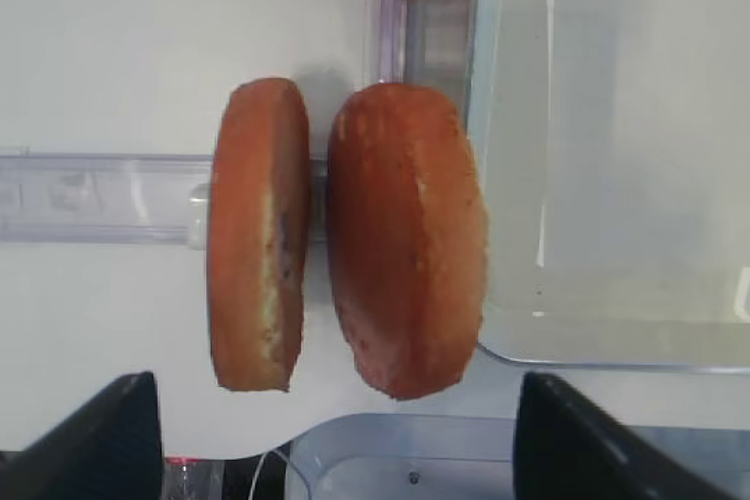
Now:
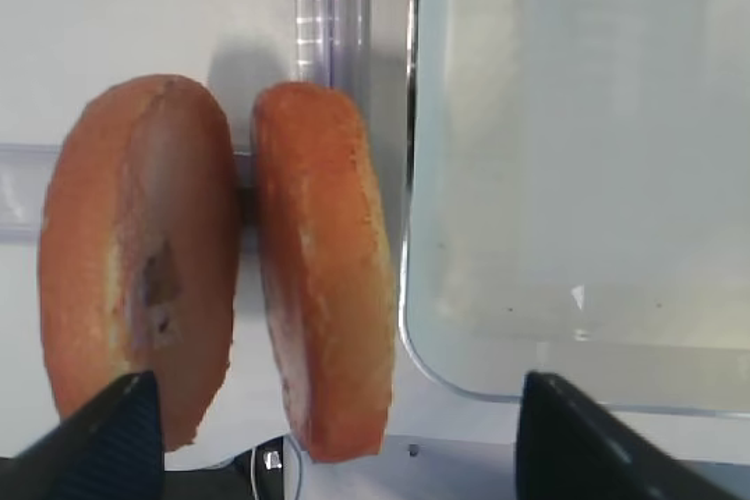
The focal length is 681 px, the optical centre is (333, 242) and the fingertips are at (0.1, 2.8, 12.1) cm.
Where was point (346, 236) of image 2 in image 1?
[452, 185]
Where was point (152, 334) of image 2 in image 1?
[284, 275]
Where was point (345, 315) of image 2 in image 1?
[452, 247]
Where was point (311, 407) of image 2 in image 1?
[411, 335]
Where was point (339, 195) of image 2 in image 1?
[445, 154]
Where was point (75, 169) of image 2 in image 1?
[238, 134]
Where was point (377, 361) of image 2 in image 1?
[474, 287]
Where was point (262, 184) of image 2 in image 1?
[349, 170]
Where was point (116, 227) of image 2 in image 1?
[270, 180]
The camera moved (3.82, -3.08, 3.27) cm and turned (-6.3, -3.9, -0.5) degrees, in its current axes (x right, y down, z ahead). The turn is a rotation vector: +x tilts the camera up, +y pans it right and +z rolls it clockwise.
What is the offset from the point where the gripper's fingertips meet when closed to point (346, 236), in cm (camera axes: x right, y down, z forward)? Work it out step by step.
Same point in image 1: (452, 185)
Lens distortion: small
Without the rotation = (452, 185) rotated by (6.3, 3.9, 0.5) degrees = (504, 108)
Shift in x = 504 - 346 = 158 px
Pixels from centre = 504 - 333 = 171 px
Depth = (focal length * move right - pixels from centre * move ahead) / shift = (681 * 3.82 - 171 * 3.27) / 158 = (2601.42 - 559.17) / 158 = 2042.25 / 158 = 12.9 cm
Right of the camera = (x - centre x) * depth / focal length = (346 - 333) * 12.9 / 681 = 0.2 cm
Down from the camera = (y - centre y) * depth / focal length = (236 - 242) * 12.9 / 681 = -0.1 cm
Offset = (right, down, depth) - fingertips = (0.2, -0.1, 12.9) - (0.1, 2.8, 12.1) = (0.1, -2.9, 0.8) cm
Between the fingers? no
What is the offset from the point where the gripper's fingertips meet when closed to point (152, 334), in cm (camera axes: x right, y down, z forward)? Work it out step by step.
Same point in image 1: (284, 275)
Lens distortion: small
Without the rotation = (284, 275) rotated by (6.3, 3.9, 0.5) degrees = (331, 200)
Shift in x = 331 - 152 = 179 px
Pixels from centre = 331 - 333 = -2 px
Depth = (focal length * move right - pixels from centre * move ahead) / shift = (681 * 3.82 - (-2) * 3.27) / 179 = (2601.42 - (-6.54)) / 179 = 2607.96 / 179 = 14.6 cm
Right of the camera = (x - centre x) * depth / focal length = (152 - 333) * 14.6 / 681 = -3.9 cm
Down from the camera = (y - centre y) * depth / focal length = (334 - 242) * 14.6 / 681 = 2.0 cm
Offset = (right, down, depth) - fingertips = (-3.9, 2.0, 14.6) - (0.1, 2.8, 12.1) = (-4.0, -0.8, 2.5) cm
Between the fingers? no
